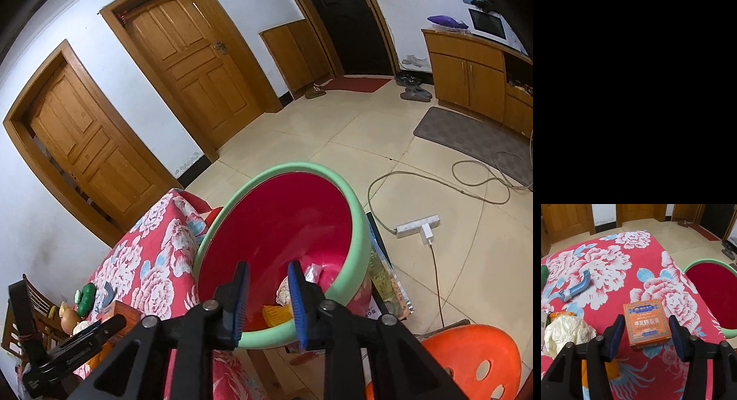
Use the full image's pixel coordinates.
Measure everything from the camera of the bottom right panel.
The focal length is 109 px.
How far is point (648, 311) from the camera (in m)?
0.11
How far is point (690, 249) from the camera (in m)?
1.31
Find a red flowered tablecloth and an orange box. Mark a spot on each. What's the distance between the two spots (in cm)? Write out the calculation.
Red flowered tablecloth: pixel (607, 257), depth: about 23.0 cm
Orange box: pixel (647, 324), depth: about 9.8 cm
Difference across the image: about 14.2 cm
Depth difference = 23.0 - 9.8 = 13.2 cm
Distance = sqrt(difference across the image^2 + depth difference^2) = sqrt(14.2^2 + 13.2^2) = 19.4 cm
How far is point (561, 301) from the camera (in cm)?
15.5
